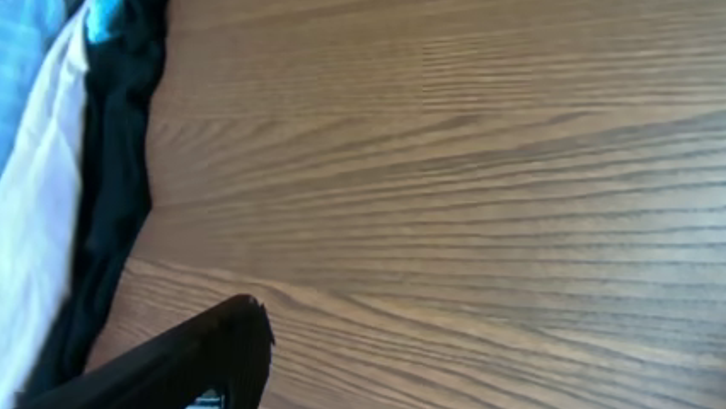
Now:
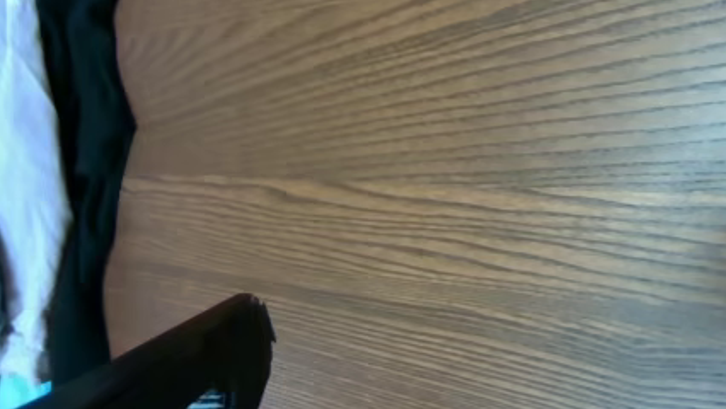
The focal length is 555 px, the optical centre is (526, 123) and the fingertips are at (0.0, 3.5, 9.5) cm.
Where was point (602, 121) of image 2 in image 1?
[616, 268]
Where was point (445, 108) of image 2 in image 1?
[461, 233]
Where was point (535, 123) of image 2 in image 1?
[549, 261]
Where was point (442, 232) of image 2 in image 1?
[444, 362]
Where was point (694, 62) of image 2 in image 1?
[711, 220]
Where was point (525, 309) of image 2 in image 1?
out of view
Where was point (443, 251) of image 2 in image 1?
[443, 382]
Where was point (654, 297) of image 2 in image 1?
out of view
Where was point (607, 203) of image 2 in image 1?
[614, 354]
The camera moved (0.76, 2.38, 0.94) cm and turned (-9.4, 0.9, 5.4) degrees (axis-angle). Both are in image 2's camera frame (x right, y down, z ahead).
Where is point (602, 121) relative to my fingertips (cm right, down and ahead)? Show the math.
Match in image 1: (616, 268)
Lens distortion: small
Corrected for the turn = (616, 268) rotated by (9.4, -0.9, -5.4) degrees = (613, 165)
Disparity in y = 165 − 121 = 44 px
Pixels from centre = 165 − 123 = 42 px
Depth = (focal length × move down − pixels from centre × move ahead) ÷ disparity = (555 × 2.38 − 42 × 0.94) ÷ 44 = (1320.9 − 39.48) ÷ 44 = 1281.42 ÷ 44 = 29.1 cm
Right of the camera = (x − centre x) × depth ÷ focal length = (602 − 526) × 29.1 ÷ 555 = 4.0 cm
Down from the camera = (y − centre y) × depth ÷ focal length = (121 − 123) × 29.1 ÷ 555 = -0.1 cm
Offset = (right, down, depth) − fingertips = (4.0, -0.1, 29.1) − (0.0, 3.5, 9.5) = (4.0, -3.6, 19.6) cm
Between the fingers? no
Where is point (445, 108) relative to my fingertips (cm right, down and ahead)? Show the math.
Match in image 1: (461, 233)
Lens distortion: small
Corrected for the turn = (461, 233) rotated by (9.4, -0.9, -5.4) degrees = (460, 147)
Disparity in y = 147 − 108 = 39 px
Pixels from centre = 147 − 123 = 24 px
Depth = (focal length × move down − pixels from centre × move ahead) ÷ disparity = (555 × 2.38 − 24 × 0.94) ÷ 39 = (1320.9 − 22.56) ÷ 39 = 1298.34 ÷ 39 = 33.3 cm
Right of the camera = (x − centre x) × depth ÷ focal length = (445 − 526) × 33.3 ÷ 555 = -4.9 cm
Down from the camera = (y − centre y) × depth ÷ focal length = (108 − 123) × 33.3 ÷ 555 = -0.9 cm
Offset = (right, down, depth) − fingertips = (-4.9, -0.9, 33.3) − (0.0, 3.5, 9.5) = (-4.9, -4.4, 23.8) cm
Between the fingers? no
